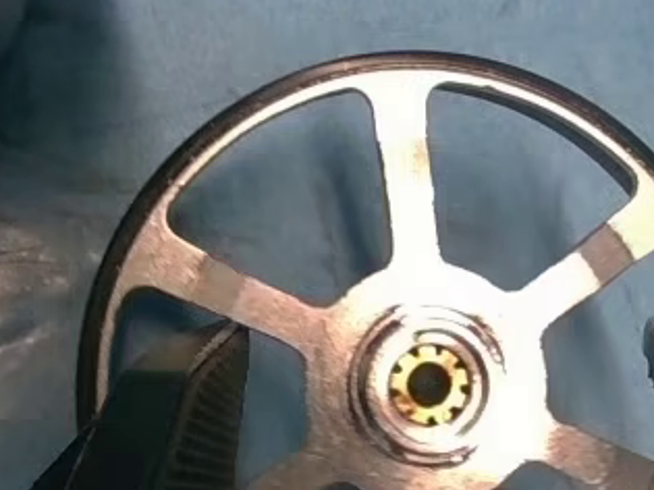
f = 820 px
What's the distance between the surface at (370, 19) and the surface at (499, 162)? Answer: The surface at (370, 19) and the surface at (499, 162) sit about 3.7 cm from each other.
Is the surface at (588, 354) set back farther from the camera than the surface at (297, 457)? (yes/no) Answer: Yes
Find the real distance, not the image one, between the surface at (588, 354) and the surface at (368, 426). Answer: The actual distance between the surface at (588, 354) and the surface at (368, 426) is close to 7.1 cm.
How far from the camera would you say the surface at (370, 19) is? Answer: The depth of the surface at (370, 19) is 15.4 cm.
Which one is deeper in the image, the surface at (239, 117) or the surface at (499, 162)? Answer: As for the surface at (499, 162) and the surface at (239, 117), the farther away is the surface at (499, 162).
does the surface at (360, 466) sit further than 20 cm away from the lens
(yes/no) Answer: No
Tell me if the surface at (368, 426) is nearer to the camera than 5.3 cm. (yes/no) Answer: No
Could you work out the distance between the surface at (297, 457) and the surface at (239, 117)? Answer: The vector from the surface at (297, 457) to the surface at (239, 117) has a length of 4.6 cm.
